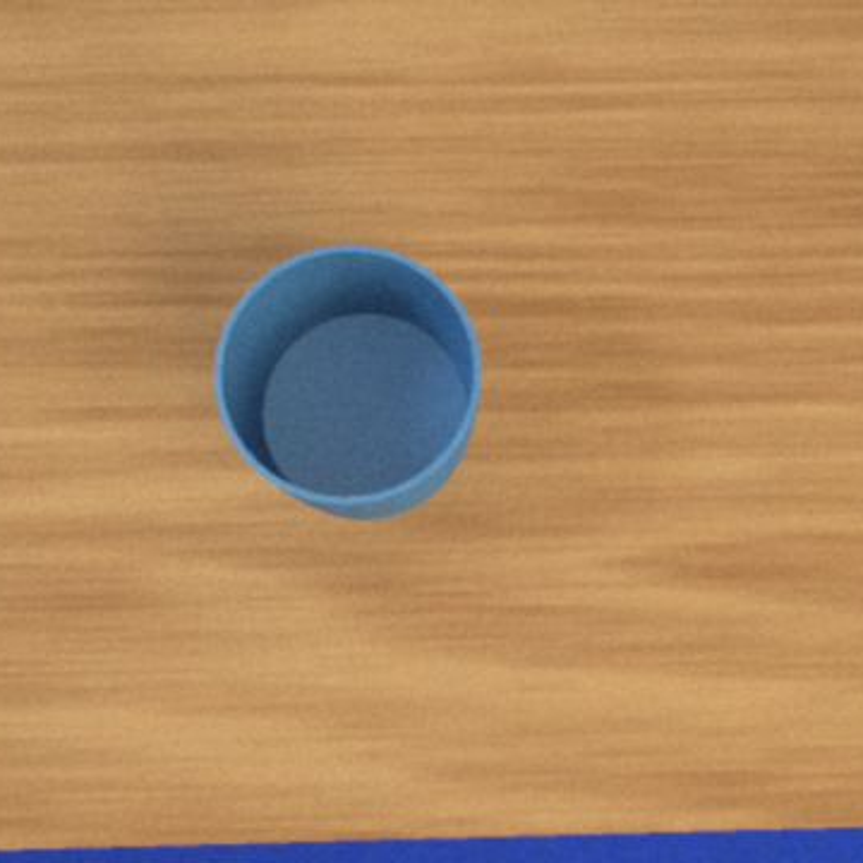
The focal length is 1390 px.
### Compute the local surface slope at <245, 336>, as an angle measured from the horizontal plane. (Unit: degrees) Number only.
87

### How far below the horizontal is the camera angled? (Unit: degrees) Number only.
79

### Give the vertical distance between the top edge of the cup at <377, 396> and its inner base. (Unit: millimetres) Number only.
45

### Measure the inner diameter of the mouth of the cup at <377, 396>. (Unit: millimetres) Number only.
59

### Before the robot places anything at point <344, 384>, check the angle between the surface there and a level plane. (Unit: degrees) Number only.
0

